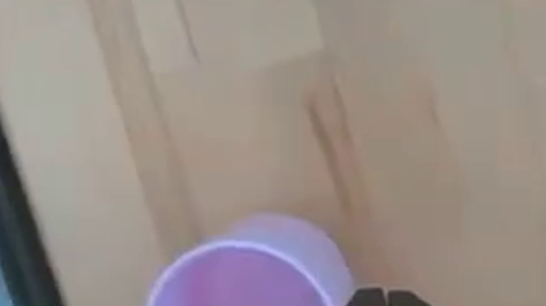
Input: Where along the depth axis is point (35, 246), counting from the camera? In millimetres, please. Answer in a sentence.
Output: The camera sees point (35, 246) at a depth of 377 millimetres.
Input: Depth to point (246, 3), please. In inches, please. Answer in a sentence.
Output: Along the camera's viewing axis, point (246, 3) is 13.6 inches out.
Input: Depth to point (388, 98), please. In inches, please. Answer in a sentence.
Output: The z-distance from the camera to point (388, 98) is 13.1 inches.
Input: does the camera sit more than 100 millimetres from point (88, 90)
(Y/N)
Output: Y.
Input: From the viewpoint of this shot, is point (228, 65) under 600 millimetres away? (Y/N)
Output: Y.
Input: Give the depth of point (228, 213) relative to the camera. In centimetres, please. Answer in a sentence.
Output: Point (228, 213) is at a depth of 35.2 centimetres.
